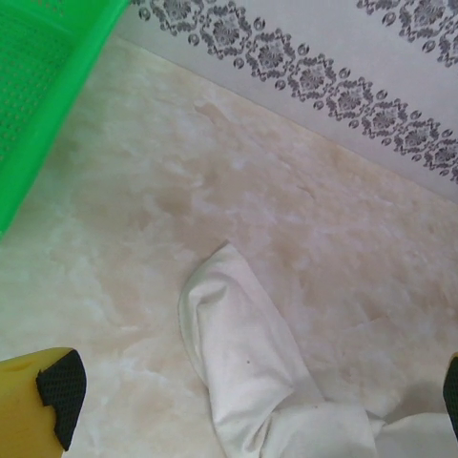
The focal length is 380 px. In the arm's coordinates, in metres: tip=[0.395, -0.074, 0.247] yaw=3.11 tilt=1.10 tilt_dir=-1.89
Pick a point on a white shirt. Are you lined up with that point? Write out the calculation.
White shirt: pixel (239, 354)
Spot straight below the gripper: (104, 431)
Offset right in the image ≈ 0.101 m
Offset up in the image ≈ 0.067 m
Image right, in the arm's axes = (cos(yaw), sin(yaw)) = (cos(3.11), sin(3.11)) = (-1.000, 0.032)
Image up, in the arm's axes = (-sin(yaw), cos(yaw)) = (-0.032, -1.000)
Move = offset right × image right + offset up × image up = 0.101 × (-1.000, 0.032) + 0.067 × (-0.032, -1.000) = (-0.103, -0.064) m
Target = tip + move = (0.395, -0.074) + (-0.103, -0.064) = (0.292, -0.138) m
Distance to move = √((-0.103)² + (-0.064)²) = 0.121 m
Lined up (within 0.02 m)? 0.121 ≥ 0.02, so no
